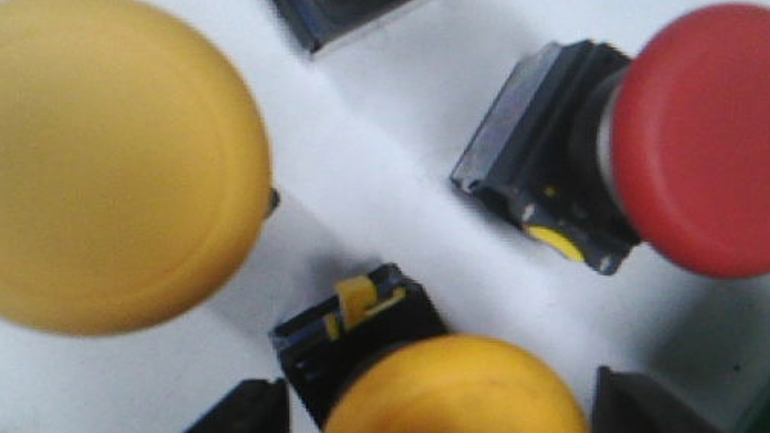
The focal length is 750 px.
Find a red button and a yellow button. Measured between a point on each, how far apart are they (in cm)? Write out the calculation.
Red button: at (737, 132), depth ≈ 10.3 cm
Yellow button: at (110, 147), depth ≈ 8.1 cm
Gap in the image plane ≈ 7.6 cm
Depth gap = 10.3 - 8.1 = 2.2 cm
Distance = sqrt(gap in the image plane^2 + depth gap^2) = sqrt(7.6^2 + 2.2^2) = 7.9 cm
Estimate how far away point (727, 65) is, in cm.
10.2
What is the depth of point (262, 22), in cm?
15.8
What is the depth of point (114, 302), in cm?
8.3
